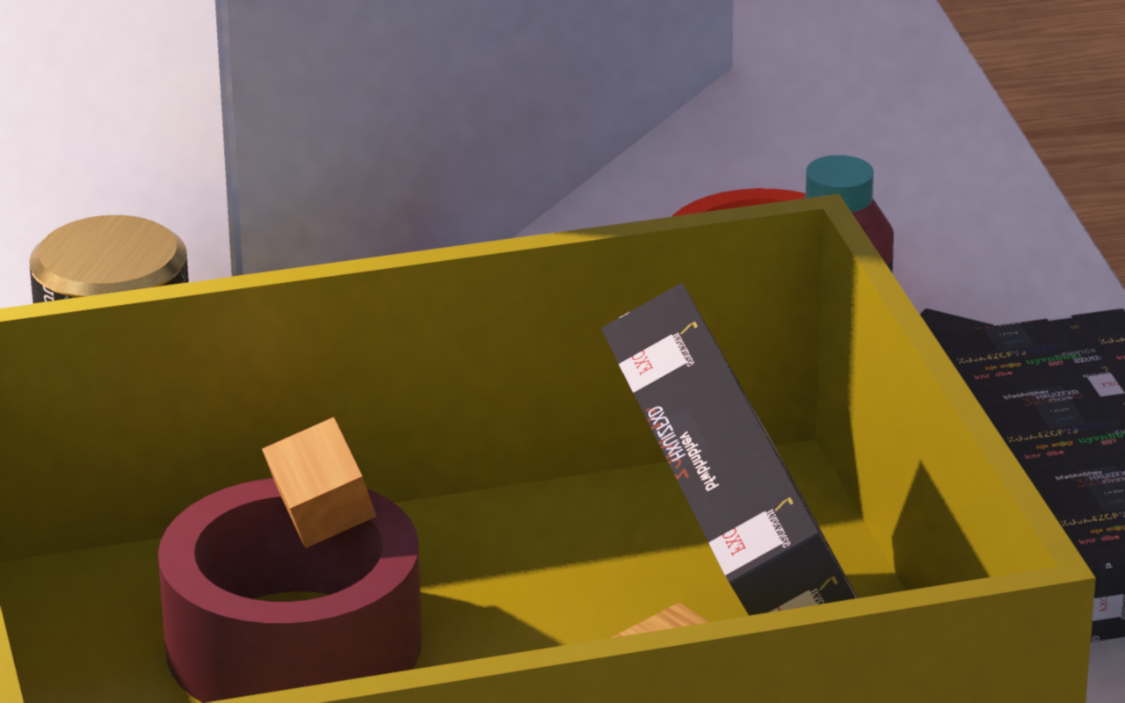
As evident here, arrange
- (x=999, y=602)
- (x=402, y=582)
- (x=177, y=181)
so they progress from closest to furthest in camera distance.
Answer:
(x=999, y=602)
(x=402, y=582)
(x=177, y=181)

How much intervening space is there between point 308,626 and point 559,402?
0.200 metres

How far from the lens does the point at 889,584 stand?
63.89 inches

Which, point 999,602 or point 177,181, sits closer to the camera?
point 999,602

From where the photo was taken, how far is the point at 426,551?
5.402 ft

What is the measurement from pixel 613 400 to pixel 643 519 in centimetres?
5.5

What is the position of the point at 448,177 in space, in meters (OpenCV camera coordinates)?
(-0.053, -0.081, 1.812)

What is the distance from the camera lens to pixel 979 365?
1703 mm

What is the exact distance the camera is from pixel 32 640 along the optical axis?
5.228ft

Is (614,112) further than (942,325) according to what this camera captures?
Yes

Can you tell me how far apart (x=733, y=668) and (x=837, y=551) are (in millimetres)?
253

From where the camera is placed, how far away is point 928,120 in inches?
77.96

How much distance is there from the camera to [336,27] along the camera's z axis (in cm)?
169.3

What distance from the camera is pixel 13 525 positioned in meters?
1.635

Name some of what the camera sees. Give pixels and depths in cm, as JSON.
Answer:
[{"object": "box", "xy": [724, 459], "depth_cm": 147.2}]

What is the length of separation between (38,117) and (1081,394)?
0.471 m

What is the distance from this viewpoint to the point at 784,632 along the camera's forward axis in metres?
1.397

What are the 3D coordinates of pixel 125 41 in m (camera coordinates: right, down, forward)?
(-0.186, -0.132, 1.654)
